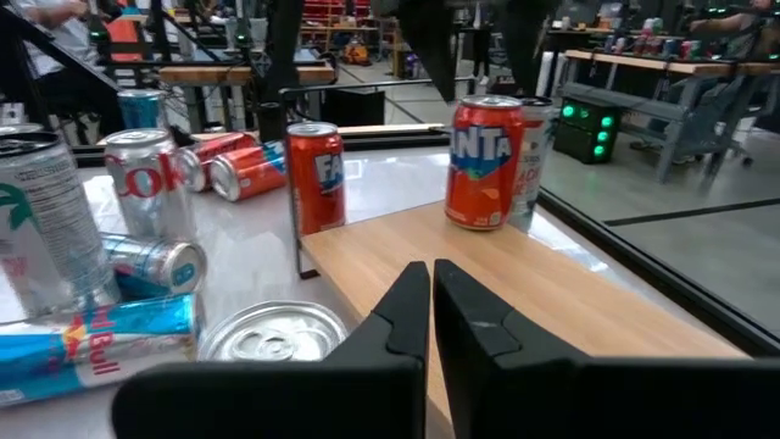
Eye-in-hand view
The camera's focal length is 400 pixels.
Question: How far are the tips of the gripper jaws from the red can at <485, 142>? Tell me briefly.
Answer: Looks like 10.4 inches.

